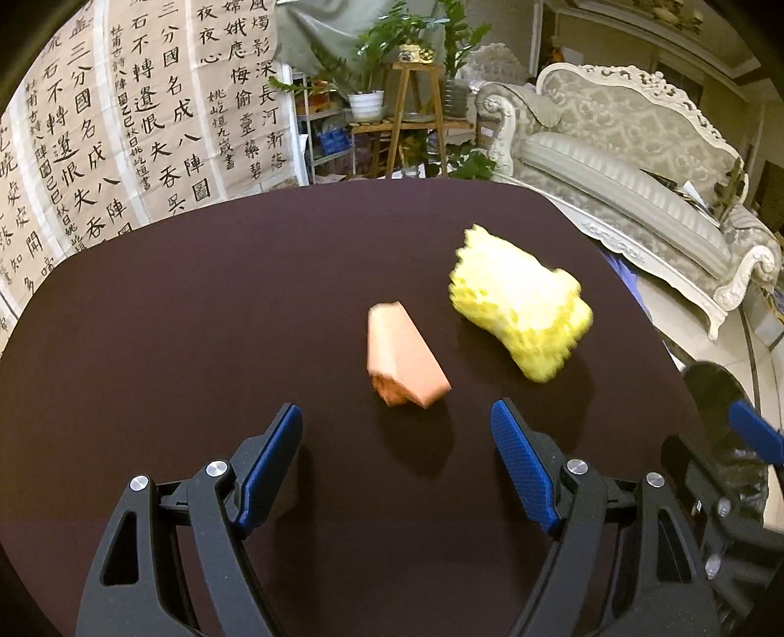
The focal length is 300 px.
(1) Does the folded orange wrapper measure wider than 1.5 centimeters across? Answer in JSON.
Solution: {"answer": true}
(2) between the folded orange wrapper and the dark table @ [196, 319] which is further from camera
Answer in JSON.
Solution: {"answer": "dark table"}
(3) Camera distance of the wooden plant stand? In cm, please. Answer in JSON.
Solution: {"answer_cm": 98.9}
